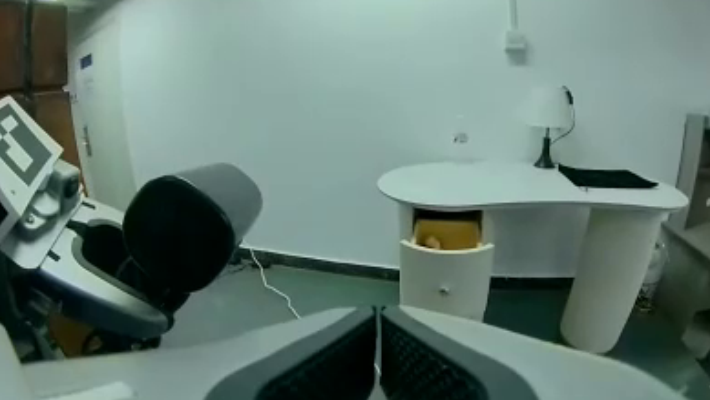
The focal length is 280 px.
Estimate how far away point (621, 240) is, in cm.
81.1
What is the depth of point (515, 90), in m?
1.211
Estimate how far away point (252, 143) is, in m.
1.615
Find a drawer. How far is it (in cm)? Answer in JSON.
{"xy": [440, 280], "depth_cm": 69.4}
